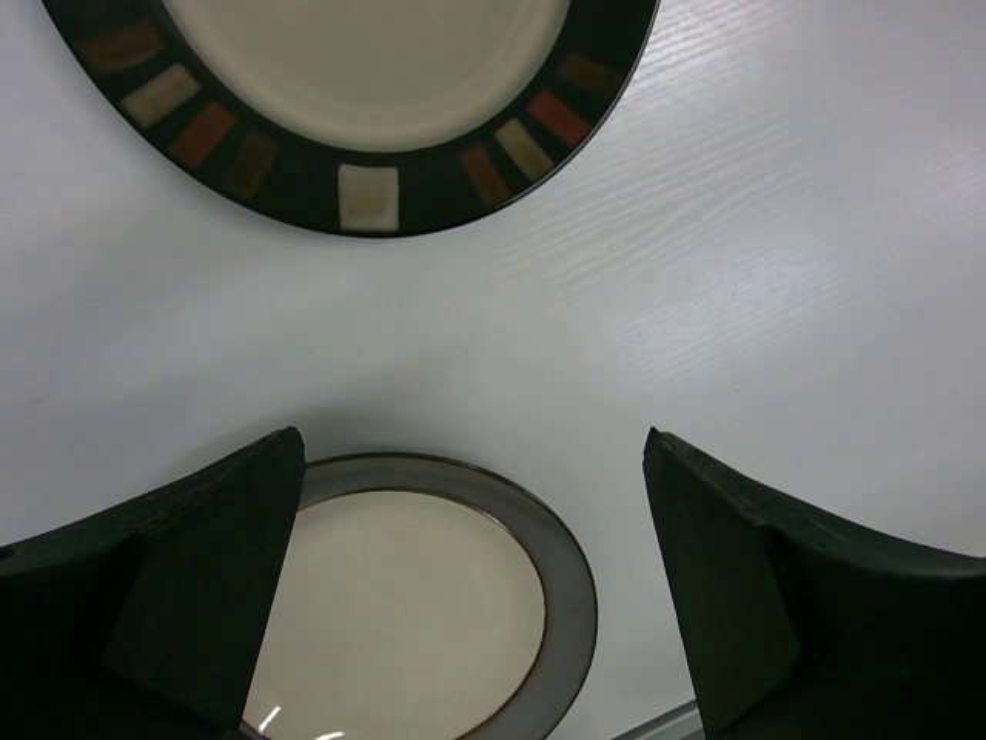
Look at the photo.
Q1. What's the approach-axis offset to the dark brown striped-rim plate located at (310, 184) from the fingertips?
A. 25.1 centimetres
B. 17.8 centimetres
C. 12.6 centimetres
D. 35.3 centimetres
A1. C. 12.6 centimetres

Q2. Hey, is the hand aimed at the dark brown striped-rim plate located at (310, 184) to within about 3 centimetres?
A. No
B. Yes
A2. A. No

